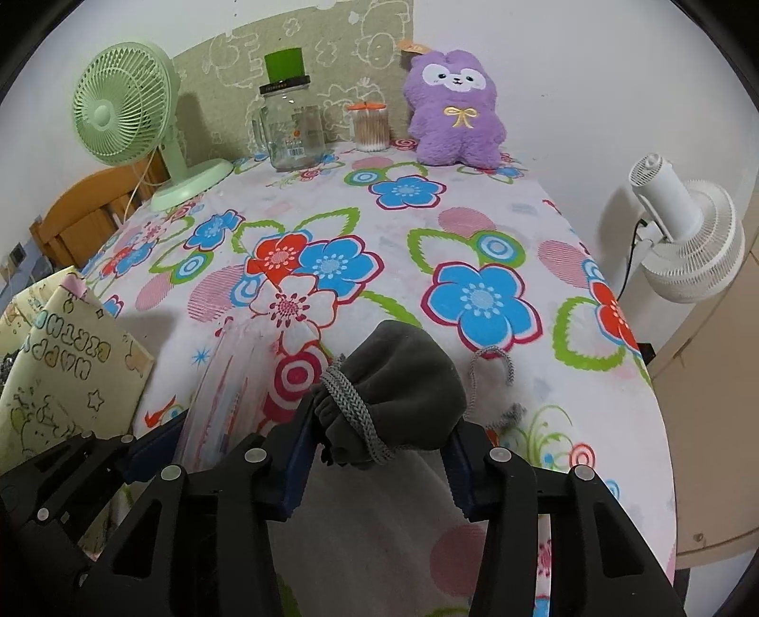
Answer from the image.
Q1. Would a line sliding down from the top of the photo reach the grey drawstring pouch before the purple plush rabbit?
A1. no

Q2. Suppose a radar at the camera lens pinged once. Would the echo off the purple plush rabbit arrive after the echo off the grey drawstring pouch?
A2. yes

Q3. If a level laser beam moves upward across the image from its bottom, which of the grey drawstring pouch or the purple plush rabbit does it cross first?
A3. the grey drawstring pouch

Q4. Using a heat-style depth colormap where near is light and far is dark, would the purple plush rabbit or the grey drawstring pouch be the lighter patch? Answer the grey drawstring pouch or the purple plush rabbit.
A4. the grey drawstring pouch

